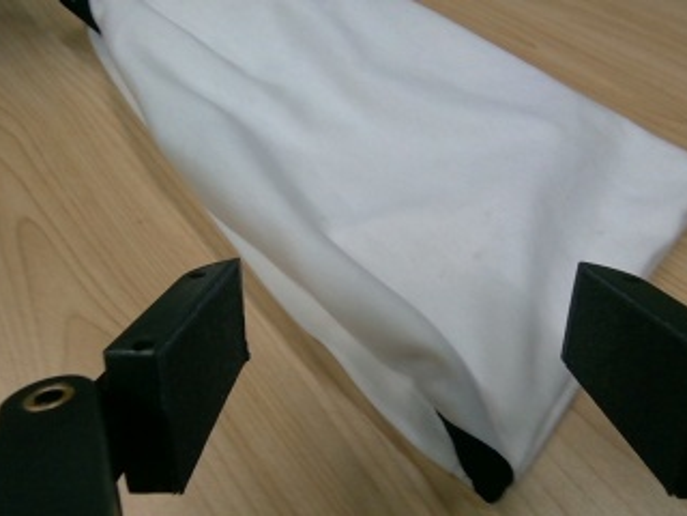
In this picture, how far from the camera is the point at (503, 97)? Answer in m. Close to 0.22 m.
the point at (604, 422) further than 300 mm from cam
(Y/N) N.
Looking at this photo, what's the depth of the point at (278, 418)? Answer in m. I'd say 0.14 m.
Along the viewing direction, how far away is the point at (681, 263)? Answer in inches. 7 in from the camera.
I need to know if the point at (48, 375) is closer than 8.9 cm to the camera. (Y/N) N.
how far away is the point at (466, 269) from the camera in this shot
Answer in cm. 17 cm, roughly.
